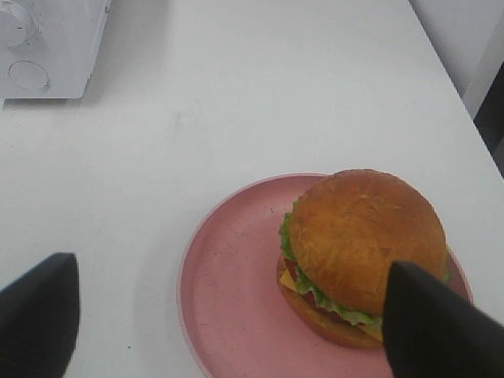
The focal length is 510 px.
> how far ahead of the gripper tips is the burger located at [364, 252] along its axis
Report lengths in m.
about 0.164 m
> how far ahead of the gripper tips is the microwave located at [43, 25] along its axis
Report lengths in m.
about 0.374 m
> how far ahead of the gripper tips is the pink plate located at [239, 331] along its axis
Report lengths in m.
about 0.195 m
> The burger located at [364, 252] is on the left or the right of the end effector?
right
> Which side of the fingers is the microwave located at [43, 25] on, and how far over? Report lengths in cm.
16.5 cm to the left
